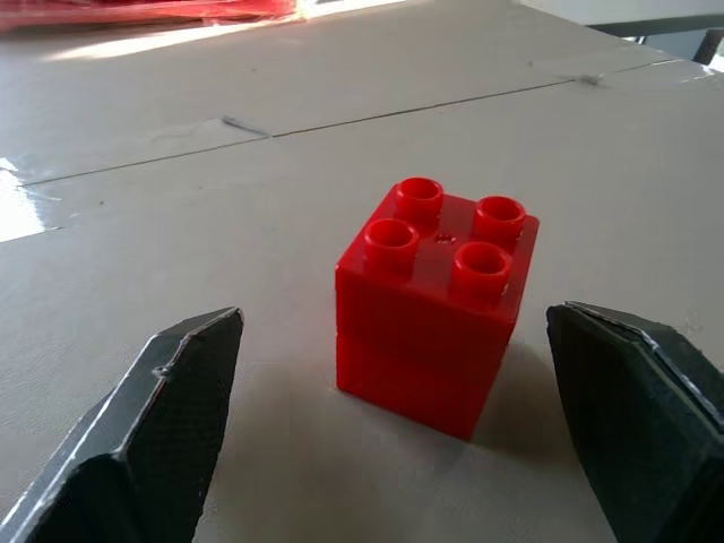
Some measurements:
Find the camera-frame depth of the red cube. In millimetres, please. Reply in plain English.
The z-distance from the camera to the red cube is 79 mm.
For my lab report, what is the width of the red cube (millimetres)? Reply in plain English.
The real width of the red cube is roughly 33 mm.
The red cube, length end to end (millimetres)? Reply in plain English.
The object referred to as the red cube is roughly 50 mm long.
